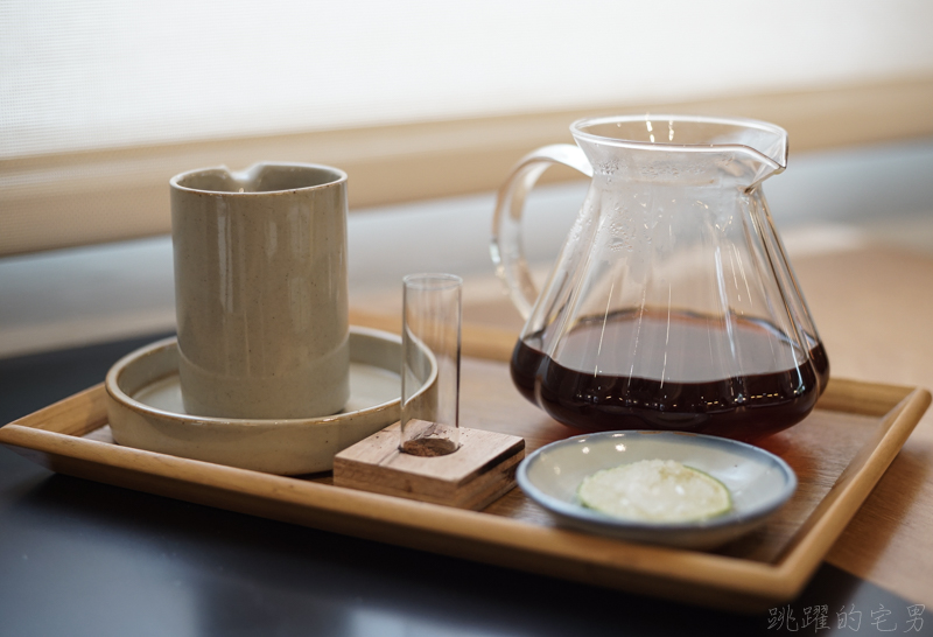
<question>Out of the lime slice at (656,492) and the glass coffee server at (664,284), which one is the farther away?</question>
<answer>The glass coffee server is more distant.</answer>
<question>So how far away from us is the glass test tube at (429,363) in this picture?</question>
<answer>It's roughly 54.0 centimetres from the lens.</answer>
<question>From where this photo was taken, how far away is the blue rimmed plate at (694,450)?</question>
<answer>Roughly 49.8 centimetres from the viewpoint.</answer>
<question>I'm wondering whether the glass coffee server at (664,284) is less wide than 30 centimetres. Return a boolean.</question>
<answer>True</answer>
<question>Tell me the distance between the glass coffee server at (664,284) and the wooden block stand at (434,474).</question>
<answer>12.0 centimetres or so.</answer>
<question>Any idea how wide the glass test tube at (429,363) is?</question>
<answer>Roughly 2.0 centimetres.</answer>
